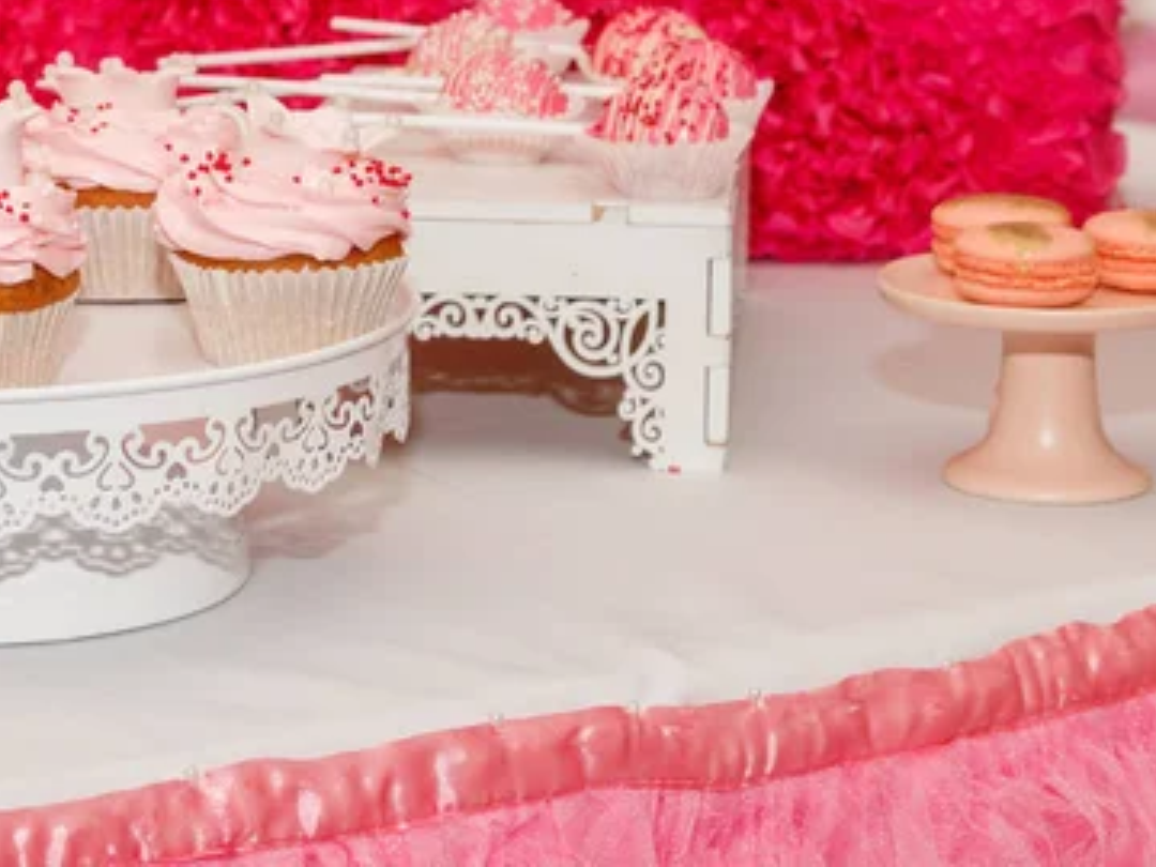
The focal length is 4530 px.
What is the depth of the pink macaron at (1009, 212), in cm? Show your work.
Edge pixels: (934, 257), (1064, 207)
Physical size ≈ 4.0 cm
Apparent size = sqrt((1064 - 934)^2 + (257 - 207)^2) = 139 px
Distance from the camera = focal length * physical size / apparent size = 4530 * 4.0 / 139 = 130.4 cm
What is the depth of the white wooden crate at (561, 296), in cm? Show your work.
Edge pixels: (411, 276), (744, 276)
Physical size ≈ 9.6 cm
Apparent size = 744 - 411 = 333 px
Distance from the camera = focal length * physical size / apparent size = 4530 * 9.6 / 333 = 130.6 cm
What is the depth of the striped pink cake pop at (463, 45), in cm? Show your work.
Edge pixels: (407, 68), (502, 26)
Physical size ≈ 3.3 cm
Apparent size = sqrt((502 - 407)^2 + (68 - 26)^2) = 104 px
Distance from the camera = focal length * physical size / apparent size = 4530 * 3.3 / 104 = 143.7 cm
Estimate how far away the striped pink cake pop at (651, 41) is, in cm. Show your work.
Edge pixels: (594, 70), (694, 19)
Physical size ≈ 3.7 cm
Apparent size = sqrt((694 - 594)^2 + (70 - 19)^2) = 112 px
Distance from the camera = focal length * physical size / apparent size = 4530 * 3.7 / 112 = 149.7 cm
